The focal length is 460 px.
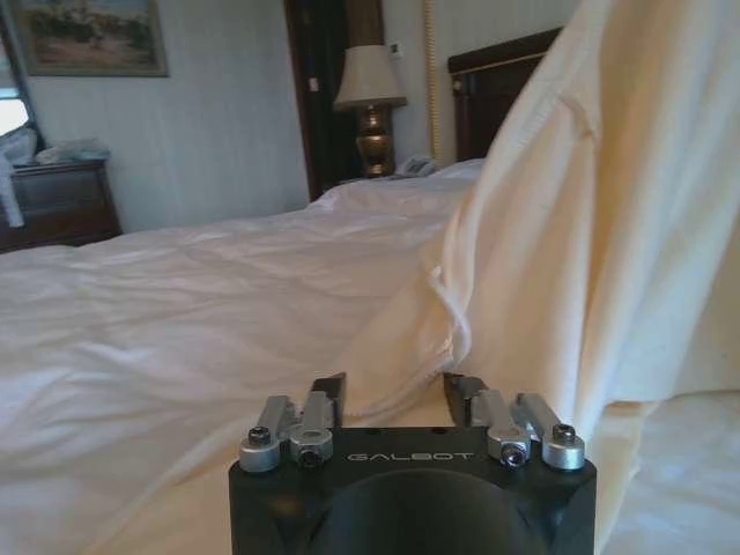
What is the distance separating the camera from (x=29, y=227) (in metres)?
2.453

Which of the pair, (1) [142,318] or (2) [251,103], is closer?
(1) [142,318]

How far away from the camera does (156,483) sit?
325 millimetres

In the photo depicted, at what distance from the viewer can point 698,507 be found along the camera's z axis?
0.286 meters

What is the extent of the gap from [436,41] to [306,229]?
1.710 metres

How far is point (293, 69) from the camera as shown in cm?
365.0

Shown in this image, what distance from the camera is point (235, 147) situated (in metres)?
3.533

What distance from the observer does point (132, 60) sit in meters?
3.005

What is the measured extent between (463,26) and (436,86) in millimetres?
328

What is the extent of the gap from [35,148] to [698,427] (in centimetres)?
316.5

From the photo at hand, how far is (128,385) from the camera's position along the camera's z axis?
48.5 centimetres

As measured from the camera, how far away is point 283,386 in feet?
1.518

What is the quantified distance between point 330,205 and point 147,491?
157.8cm

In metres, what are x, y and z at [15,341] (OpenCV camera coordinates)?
(-0.494, 0.081, 0.624)

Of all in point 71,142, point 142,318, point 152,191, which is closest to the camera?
point 142,318

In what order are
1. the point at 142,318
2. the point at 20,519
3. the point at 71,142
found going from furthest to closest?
the point at 71,142 > the point at 142,318 > the point at 20,519

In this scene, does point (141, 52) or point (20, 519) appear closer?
point (20, 519)

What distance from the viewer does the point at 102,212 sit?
265.1 cm

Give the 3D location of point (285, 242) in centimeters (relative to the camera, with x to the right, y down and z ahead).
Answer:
(-22.0, -10.3, 114.7)

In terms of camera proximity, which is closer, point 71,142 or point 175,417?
point 175,417

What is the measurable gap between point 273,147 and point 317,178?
431 mm

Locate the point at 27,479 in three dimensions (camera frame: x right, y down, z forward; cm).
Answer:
(-26.3, 14.9, 34.3)

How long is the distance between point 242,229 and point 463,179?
2.744 feet
